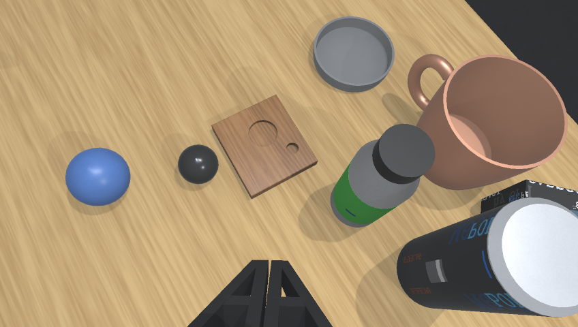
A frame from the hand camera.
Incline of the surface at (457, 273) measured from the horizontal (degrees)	90°
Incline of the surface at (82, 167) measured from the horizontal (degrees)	9°
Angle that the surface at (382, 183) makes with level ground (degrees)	72°
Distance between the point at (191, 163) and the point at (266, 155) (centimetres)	6.0cm
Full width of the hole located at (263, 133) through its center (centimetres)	2.4cm
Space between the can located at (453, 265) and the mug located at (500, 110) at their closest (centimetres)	3.7cm
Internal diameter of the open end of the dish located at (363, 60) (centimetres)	6.9cm
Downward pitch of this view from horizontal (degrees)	71°
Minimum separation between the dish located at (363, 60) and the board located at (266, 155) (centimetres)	4.6cm
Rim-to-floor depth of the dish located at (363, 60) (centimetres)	1.2cm
